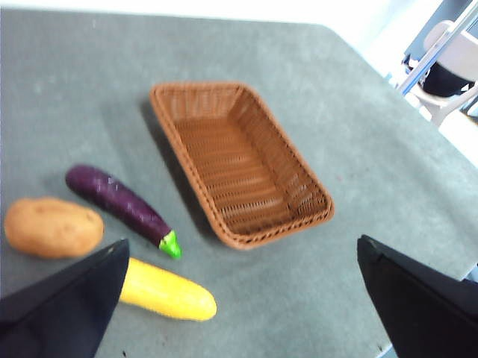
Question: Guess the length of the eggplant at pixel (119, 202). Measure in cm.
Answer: 15 cm.

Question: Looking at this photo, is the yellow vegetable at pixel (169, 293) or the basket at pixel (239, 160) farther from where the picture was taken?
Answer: The basket.

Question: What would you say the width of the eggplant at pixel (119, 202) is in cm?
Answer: 4 cm.

